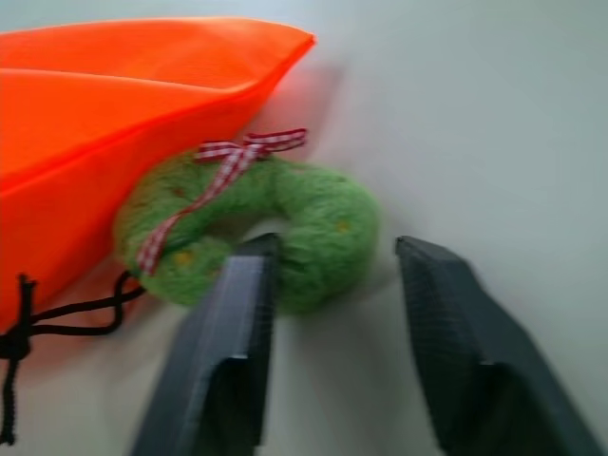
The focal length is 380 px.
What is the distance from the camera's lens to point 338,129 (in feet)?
0.48

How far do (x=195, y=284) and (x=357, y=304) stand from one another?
45 millimetres

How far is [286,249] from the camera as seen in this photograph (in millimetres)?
97

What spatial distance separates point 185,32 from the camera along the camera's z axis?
0.449 feet

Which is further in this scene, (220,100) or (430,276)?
(220,100)

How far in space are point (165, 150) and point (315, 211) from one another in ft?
0.16

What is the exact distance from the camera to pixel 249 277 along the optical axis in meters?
0.07

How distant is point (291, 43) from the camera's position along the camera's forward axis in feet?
0.47

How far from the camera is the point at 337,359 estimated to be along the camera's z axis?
0.313ft

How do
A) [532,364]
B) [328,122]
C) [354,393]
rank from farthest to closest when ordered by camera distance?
[328,122], [354,393], [532,364]

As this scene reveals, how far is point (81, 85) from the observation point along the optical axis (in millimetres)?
103

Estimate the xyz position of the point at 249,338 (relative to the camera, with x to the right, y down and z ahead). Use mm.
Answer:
(-8, 18, 61)

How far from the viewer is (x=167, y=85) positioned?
109 millimetres

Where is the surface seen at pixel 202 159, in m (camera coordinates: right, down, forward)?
(-0.028, -0.020, 0.110)

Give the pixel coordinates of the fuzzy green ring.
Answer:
[286,228]

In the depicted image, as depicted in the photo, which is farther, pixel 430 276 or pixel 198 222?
pixel 198 222

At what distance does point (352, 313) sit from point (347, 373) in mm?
18

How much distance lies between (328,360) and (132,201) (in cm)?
7.0
